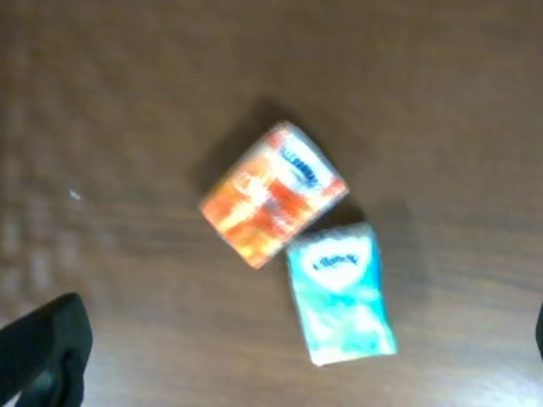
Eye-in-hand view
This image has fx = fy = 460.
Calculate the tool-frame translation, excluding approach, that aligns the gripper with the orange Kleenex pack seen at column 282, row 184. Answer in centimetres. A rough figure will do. Left by 2 centimetres, down by 6 centimetres
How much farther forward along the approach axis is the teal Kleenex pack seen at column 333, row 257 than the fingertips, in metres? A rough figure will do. Approximately 0.14 metres
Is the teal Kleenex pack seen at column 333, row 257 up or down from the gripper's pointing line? Down
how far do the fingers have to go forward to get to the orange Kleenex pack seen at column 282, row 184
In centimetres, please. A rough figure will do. Approximately 16 centimetres
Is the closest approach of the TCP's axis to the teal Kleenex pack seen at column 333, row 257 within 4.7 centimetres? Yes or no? No
